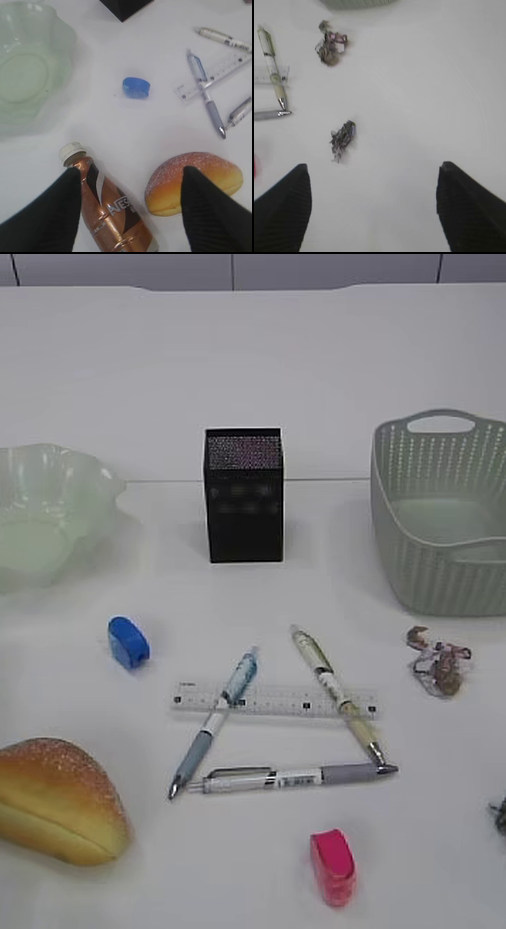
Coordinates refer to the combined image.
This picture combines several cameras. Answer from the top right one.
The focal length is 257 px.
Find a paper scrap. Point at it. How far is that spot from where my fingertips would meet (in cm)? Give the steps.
Where the fingertips would meet: pixel (372, 170), depth ≈ 12.1 cm
Paper scrap: pixel (342, 140), depth ≈ 31.7 cm
Ahead = object depth - fingertip depth = 31.7 - 12.1 = 19.6 cm
Right of the fingertips ≈ -3.8 cm
Down from the fingertips ≈ 0.4 cm
Total distance = √(ahead² + right² + down²) = √(19.6² + (-3.8)² + 0.4²) = 20.0 cm
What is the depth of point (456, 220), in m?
0.10
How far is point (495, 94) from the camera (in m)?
0.31
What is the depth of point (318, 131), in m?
0.34
